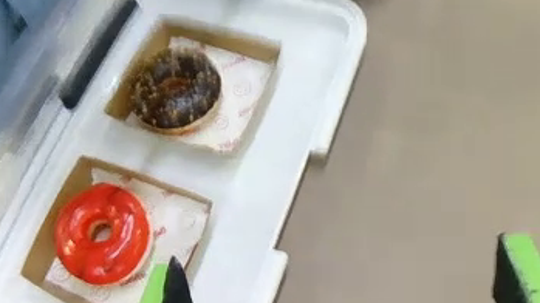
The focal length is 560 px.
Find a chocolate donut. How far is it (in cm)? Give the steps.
Location: (175, 84)
Endpoints: (135, 115), (213, 63)
Apparent size = sqrt((213 - 135)^2 + (115 - 63)^2) = 94 px
Real size: about 9.2 cm
Distance = focal length * real size / apparent size = 560 * 9.2 / 94 = 54.8 cm
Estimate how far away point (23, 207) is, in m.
0.497
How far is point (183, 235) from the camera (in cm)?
47.6
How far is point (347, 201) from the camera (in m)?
0.499
